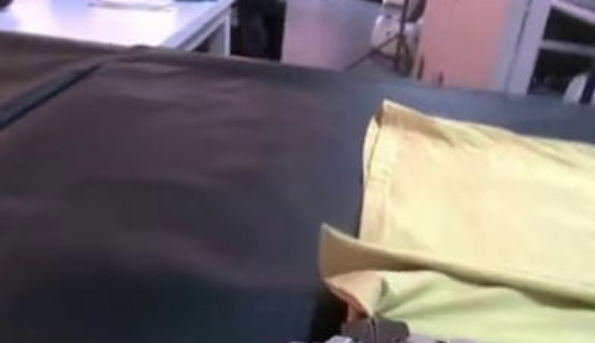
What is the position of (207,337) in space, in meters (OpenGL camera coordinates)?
(-0.044, -0.081, -0.244)

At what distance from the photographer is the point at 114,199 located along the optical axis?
34.8 cm

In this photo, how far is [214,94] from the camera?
1.760ft

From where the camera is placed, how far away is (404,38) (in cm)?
365.9

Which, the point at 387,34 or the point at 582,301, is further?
the point at 387,34

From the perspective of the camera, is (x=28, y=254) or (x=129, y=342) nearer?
(x=129, y=342)

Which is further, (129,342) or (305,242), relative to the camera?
(305,242)

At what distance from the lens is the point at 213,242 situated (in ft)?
1.030

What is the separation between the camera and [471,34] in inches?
54.41

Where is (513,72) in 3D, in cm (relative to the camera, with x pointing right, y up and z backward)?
(55.3, 25.4, -123.8)

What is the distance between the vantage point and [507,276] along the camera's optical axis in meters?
0.267

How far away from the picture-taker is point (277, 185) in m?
0.382

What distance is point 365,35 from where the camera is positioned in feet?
14.725

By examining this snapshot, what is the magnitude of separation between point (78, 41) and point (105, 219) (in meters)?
0.414

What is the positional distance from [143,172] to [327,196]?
137 millimetres

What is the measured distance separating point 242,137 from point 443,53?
1313mm

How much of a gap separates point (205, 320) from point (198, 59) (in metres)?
0.434
